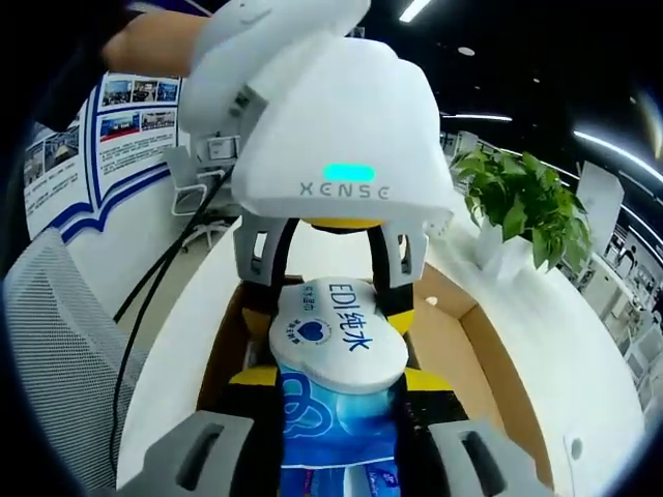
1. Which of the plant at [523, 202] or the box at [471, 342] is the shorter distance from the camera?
In this photo, of the plant at [523, 202] and the box at [471, 342], the one closer to the camera is the box.
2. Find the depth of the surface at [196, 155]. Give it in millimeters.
The estimated depth of the surface at [196, 155] from the camera is 1621 mm.
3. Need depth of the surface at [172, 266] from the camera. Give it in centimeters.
The distance from the camera to the surface at [172, 266] is 145 cm.
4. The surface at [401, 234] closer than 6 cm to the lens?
no
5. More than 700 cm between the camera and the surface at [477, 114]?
no
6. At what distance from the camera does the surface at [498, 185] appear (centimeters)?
In this image, the depth of the surface at [498, 185] is roughly 35 cm.
